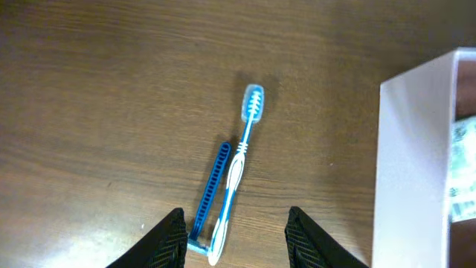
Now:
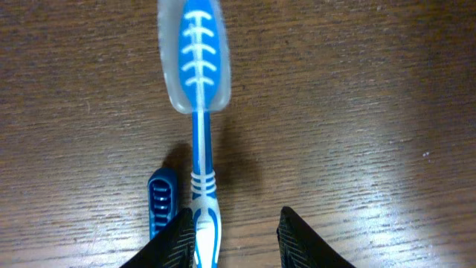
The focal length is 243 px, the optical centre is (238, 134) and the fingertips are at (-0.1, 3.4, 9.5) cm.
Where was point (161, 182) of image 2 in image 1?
[226, 146]
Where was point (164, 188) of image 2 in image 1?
[226, 148]
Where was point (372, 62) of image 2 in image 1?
[312, 122]
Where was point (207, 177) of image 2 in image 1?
[245, 145]
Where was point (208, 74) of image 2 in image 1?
[256, 110]
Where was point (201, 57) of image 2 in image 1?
[255, 104]
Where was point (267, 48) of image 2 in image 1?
[276, 109]
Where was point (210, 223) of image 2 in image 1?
[240, 166]
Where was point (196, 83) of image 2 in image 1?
[251, 111]
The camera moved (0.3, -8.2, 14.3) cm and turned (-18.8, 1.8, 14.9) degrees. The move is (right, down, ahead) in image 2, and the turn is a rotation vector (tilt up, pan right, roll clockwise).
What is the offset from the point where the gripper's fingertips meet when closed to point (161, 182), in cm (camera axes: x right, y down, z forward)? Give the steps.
Same point in image 1: (226, 146)
Lens distortion: small
With the camera's turn undone = (226, 146) rotated by (18.8, -1.8, -14.9) degrees = (211, 69)
Parallax in y = 69 − 182 = -113 px
Pixels from centre = 69 − 134 = -65 px
Depth = (focal length × move down − pixels from centre × move ahead) / parallax = (243 × (-8.2) − (-65) × 14.3) / (-113) = (-1992.6 − (-929.5)) / (-113) = -1063.1 / (-113) = 9.4 cm
Right of the camera = (x − centre x) × depth / focal length = (161 − 238) × 9.4 / 243 = -3.0 cm
Down from the camera = (y − centre y) × depth / focal length = (182 − 134) × 9.4 / 243 = 1.9 cm
From the fingertips = (right, down, depth) − fingertips = (-3.0, 1.9, 9.4) − (-0.1, 3.4, 9.5) = (-2.9, -1.5, -0.1) cm
Would the fingertips close on that exact spot? maybe
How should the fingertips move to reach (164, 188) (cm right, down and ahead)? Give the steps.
Same point in image 1: (226, 148)
Lens distortion: small
With the camera's turn undone = (226, 148) rotated by (18.8, -1.8, -14.9) degrees = (211, 71)
Parallax in y = 71 − 188 = -117 px
Pixels from centre = 71 − 134 = -63 px
Depth = (focal length × move down − pixels from centre × move ahead) / parallax = (243 × (-8.2) − (-63) × 14.3) / (-117) = (-1992.6 − (-900.9)) / (-117) = -1091.7 / (-117) = 9.3 cm
Right of the camera = (x − centre x) × depth / focal length = (164 − 238) × 9.3 / 243 = -2.8 cm
Down from the camera = (y − centre y) × depth / focal length = (188 − 134) × 9.3 / 243 = 2.1 cm
From the fingertips = (right, down, depth) − fingertips = (-2.8, 2.1, 9.3) − (-0.1, 3.4, 9.5) = (-2.7, -1.3, -0.2) cm
Would the fingertips close on that exact spot? maybe
